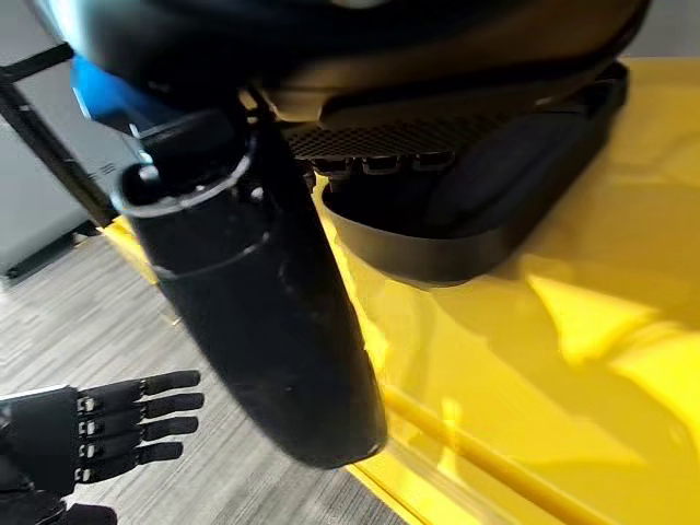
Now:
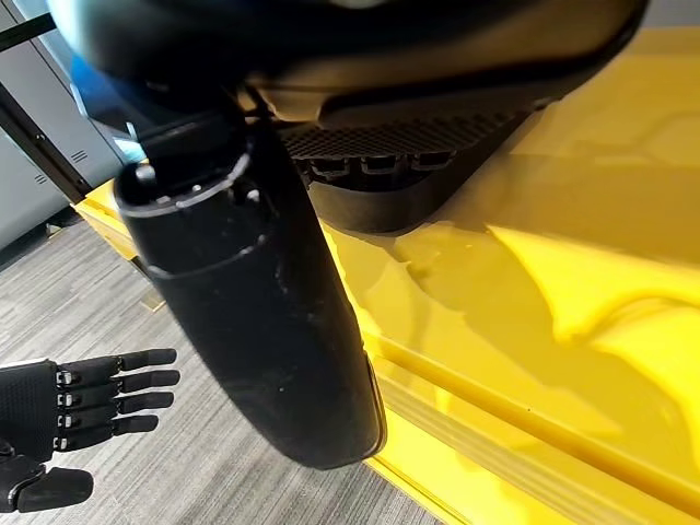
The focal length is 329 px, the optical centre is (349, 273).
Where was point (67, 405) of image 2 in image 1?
[89, 433]
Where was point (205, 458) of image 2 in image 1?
[218, 483]
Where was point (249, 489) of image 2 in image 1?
[263, 519]
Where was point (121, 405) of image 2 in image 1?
[145, 431]
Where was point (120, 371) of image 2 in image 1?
[144, 395]
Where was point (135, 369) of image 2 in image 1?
[158, 393]
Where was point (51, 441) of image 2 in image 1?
[73, 473]
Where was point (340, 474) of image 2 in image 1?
[360, 510]
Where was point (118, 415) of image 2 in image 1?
[142, 442]
